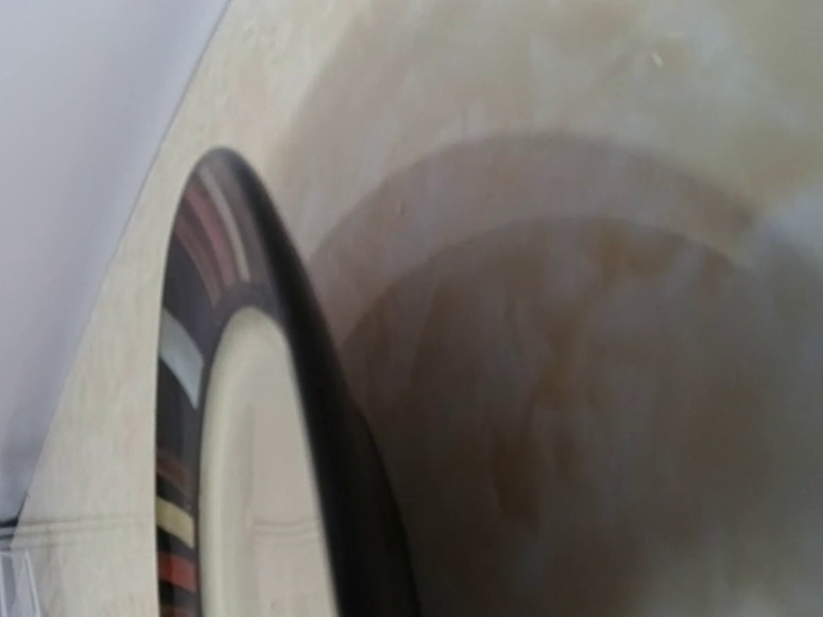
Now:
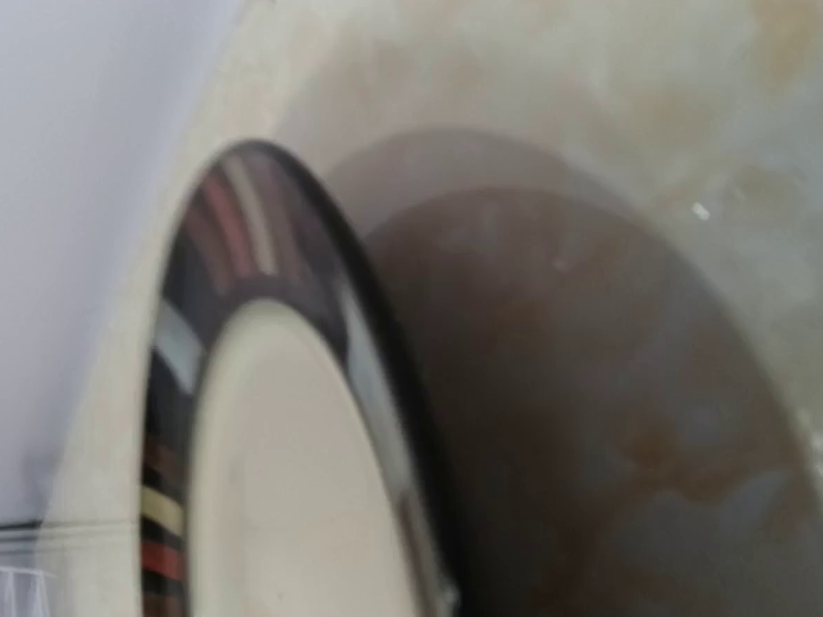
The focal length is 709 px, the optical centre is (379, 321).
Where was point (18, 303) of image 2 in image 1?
[12, 281]
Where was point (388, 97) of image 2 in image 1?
[389, 32]
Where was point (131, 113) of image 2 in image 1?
[129, 87]
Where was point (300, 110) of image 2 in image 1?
[307, 56]
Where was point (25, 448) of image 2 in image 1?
[8, 438]
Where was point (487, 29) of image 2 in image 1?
out of view
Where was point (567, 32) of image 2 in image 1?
out of view
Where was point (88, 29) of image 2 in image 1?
[95, 7]
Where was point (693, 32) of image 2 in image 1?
out of view
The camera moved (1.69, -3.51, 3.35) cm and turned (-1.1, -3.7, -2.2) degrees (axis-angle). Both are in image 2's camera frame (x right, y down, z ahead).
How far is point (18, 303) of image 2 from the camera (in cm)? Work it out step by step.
In image 1: (12, 281)
Lens distortion: too large to triangulate
Estimated depth ~ 45.2 cm
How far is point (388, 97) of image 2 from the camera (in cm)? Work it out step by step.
In image 1: (389, 32)
Lens distortion: too large to triangulate
Estimated depth ~ 16.1 cm
